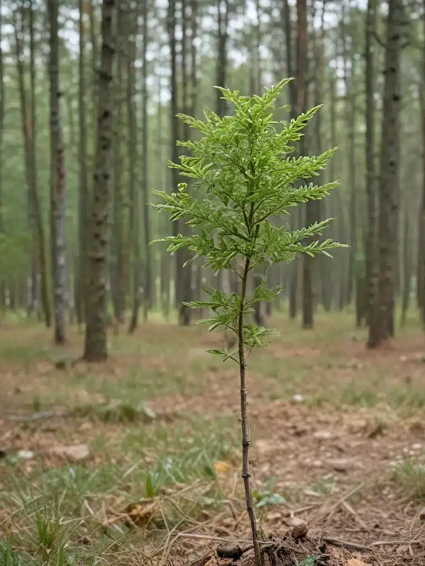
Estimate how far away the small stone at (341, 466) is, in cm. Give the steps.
Endpoints: (325, 463), (354, 463)
Physical span ≈ 26.6 cm
Apparent span = 354 − 325 = 29 px
Focal length ≈ 530 px
Distance from the camera = focal length × physical span / apparent span = 530 × 26.6 / 29 = 486.1 cm
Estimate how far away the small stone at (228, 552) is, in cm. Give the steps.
Endpoints: (216, 549), (243, 551)
Physical span ≈ 14.3 cm
Apparent span = √((243 − 216)² + (551 − 549)²) = 27 px
Distance from the camera = focal length × physical span / apparent span = 530 × 14.3 / 27 = 280.7 cm
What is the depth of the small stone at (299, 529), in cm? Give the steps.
Endpoints: (295, 516), (295, 539)
Physical span ≈ 12.9 cm
Apparent span = 539 − 516 = 23 px
Distance from the camera = focal length × physical span / apparent span = 530 × 12.9 / 23 = 297.3 cm
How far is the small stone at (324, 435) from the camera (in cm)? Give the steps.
Endpoints: (313, 435), (335, 435)
Physical span ≈ 24.4 cm
Apparent span = 335 − 313 = 22 px
Distance from the camera = focal length × physical span / apparent span = 530 × 24.4 / 22 = 587.8 cm
